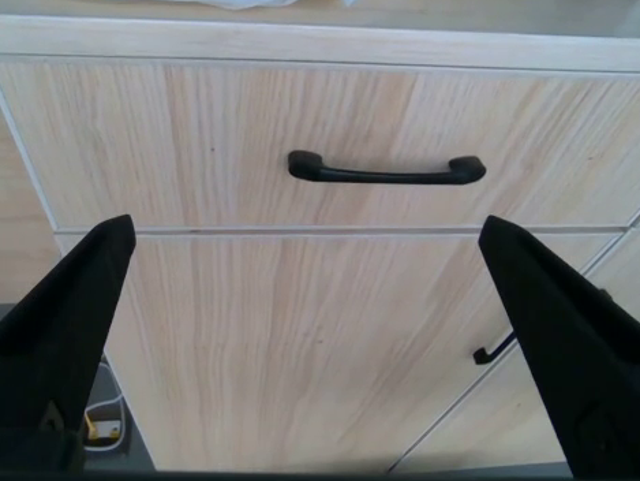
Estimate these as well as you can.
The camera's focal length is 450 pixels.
the spot at pixel column 446, row 330 camera distance (inches) = 18.9
the cabinet drawer handle at column 385, row 176 camera distance (inches) = 11.5
farther of the spot at pixel column 191, row 376 and the spot at pixel column 456, row 205 = spot at pixel column 191, row 376
